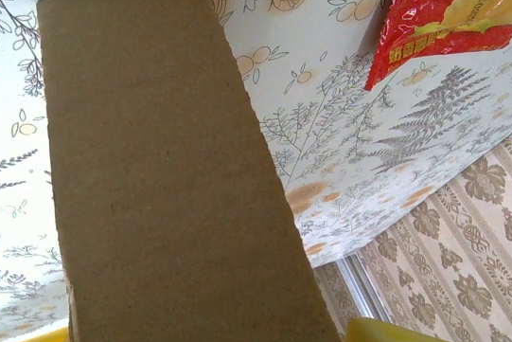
Which side of the image centre is crowded by the red snack packet at (442, 14), left or right?
Answer:
Right
Would a small rightward shift of the gripper, as seen by the wrist camera, take it away from or toward the red snack packet at (442, 14)?
Answer:
Toward
